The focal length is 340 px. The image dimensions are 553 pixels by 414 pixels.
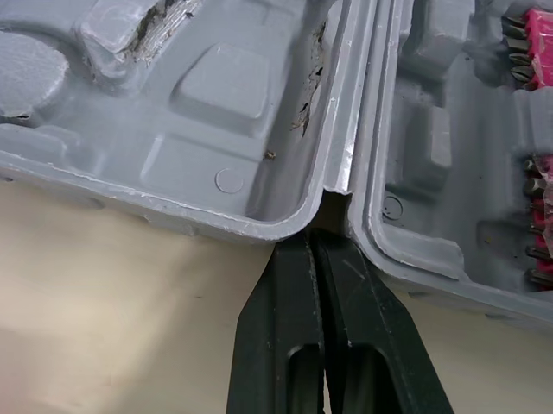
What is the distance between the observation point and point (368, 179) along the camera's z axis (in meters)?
0.085

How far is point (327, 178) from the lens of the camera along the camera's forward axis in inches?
3.21

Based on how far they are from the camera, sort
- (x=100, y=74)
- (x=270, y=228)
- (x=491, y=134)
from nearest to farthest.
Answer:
(x=270, y=228) < (x=100, y=74) < (x=491, y=134)

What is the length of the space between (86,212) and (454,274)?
99 mm

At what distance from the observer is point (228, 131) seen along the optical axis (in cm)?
10.8

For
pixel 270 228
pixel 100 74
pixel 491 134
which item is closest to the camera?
pixel 270 228

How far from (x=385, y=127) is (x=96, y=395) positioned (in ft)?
0.334

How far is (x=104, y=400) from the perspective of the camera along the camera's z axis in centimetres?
8.4

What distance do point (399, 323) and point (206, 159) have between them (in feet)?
0.230

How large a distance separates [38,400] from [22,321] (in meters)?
0.020

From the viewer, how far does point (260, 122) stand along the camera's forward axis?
0.109 metres

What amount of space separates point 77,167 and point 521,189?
0.134m

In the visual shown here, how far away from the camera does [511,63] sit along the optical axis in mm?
145

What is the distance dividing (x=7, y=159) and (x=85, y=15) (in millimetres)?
52

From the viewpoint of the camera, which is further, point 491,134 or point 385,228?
point 491,134

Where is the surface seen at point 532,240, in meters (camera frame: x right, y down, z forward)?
(0.083, 0.011, 0.110)

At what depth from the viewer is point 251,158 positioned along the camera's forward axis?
0.106 m

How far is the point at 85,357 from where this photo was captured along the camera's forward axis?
86mm

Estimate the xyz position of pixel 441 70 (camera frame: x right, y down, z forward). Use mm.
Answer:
(65, -55, 135)

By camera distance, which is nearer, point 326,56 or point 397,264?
point 397,264

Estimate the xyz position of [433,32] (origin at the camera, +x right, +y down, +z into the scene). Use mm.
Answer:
(58, -65, 125)

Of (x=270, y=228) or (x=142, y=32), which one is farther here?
(x=142, y=32)

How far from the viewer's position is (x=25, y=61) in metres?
0.090
